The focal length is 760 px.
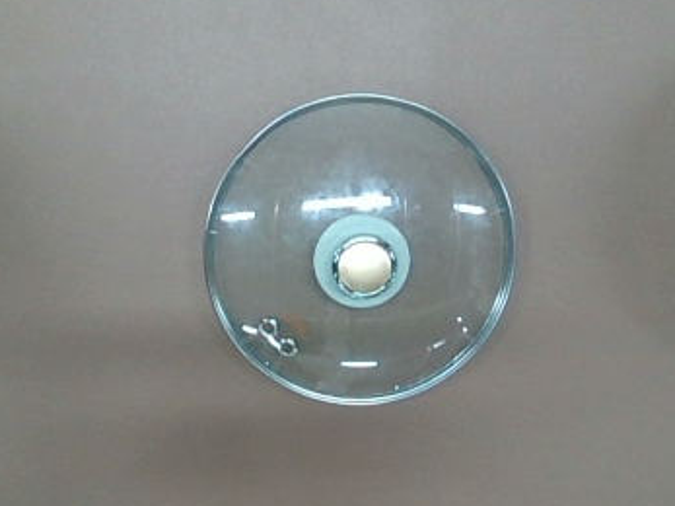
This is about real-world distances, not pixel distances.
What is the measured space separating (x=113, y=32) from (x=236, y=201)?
0.15 m

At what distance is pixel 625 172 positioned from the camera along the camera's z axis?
1.946 ft

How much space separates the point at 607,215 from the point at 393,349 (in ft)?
0.64

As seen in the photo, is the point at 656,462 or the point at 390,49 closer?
the point at 390,49

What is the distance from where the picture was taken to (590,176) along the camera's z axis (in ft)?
1.94

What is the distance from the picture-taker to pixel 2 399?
58.6cm

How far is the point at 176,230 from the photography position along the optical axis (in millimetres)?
580

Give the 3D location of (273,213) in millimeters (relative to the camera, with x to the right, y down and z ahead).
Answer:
(-50, -30, 582)

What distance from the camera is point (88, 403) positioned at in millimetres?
590

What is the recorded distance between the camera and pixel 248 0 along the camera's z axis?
1.853 feet

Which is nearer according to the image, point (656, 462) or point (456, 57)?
point (456, 57)

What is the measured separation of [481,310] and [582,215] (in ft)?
0.35

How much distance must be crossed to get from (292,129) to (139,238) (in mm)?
145

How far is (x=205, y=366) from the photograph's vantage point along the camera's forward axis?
1.942 ft

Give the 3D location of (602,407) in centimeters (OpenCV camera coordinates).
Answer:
(21.2, 12.5, 61.2)

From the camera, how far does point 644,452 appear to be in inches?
24.34

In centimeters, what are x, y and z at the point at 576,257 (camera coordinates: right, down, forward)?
(18.6, 0.4, 59.8)

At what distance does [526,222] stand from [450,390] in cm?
14.4

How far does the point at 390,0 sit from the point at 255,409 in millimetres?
330

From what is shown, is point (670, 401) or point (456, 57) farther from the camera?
point (670, 401)

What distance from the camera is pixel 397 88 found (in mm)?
578
